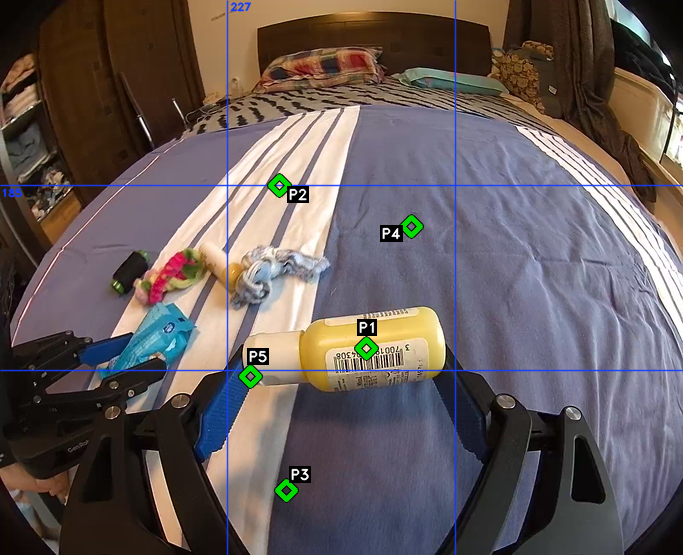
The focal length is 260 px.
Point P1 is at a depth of 93 mm.
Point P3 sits 98 mm from the camera.
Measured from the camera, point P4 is 228 mm away.
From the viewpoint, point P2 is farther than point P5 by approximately 215 mm.
